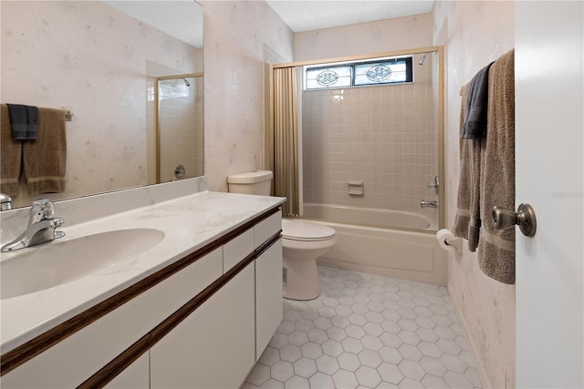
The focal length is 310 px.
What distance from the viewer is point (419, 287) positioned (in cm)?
232

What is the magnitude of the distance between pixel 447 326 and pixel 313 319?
0.78m

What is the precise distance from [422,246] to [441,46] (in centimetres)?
152

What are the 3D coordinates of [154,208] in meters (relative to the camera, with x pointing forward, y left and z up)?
(1.40, 0.62, -0.06)

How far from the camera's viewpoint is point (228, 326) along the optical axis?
1.10 m

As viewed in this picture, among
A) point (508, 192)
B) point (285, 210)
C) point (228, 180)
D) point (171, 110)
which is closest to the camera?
point (508, 192)

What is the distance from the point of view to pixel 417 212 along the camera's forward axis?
9.46ft

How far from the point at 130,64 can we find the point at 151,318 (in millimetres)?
1104

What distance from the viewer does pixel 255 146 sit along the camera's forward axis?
2.61 m

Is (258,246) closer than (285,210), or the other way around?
(258,246)

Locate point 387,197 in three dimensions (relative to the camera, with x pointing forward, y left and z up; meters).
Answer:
(3.03, -0.94, -0.03)

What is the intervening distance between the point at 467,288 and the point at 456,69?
1.28 meters

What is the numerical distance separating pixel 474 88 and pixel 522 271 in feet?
2.25

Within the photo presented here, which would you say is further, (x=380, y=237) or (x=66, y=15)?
(x=380, y=237)

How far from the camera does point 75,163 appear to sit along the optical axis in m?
1.12

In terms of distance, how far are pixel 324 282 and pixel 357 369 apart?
0.95 meters

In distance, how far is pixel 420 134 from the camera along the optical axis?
271 centimetres

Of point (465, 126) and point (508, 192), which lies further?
point (465, 126)

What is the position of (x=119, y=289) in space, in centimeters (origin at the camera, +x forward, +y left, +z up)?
(62, 35, -19)

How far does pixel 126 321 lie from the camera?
66 cm

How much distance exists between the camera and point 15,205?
95 centimetres

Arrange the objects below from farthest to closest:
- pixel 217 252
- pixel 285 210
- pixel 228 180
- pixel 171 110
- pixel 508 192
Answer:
pixel 285 210 → pixel 228 180 → pixel 171 110 → pixel 217 252 → pixel 508 192

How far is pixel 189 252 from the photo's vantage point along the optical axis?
854 mm
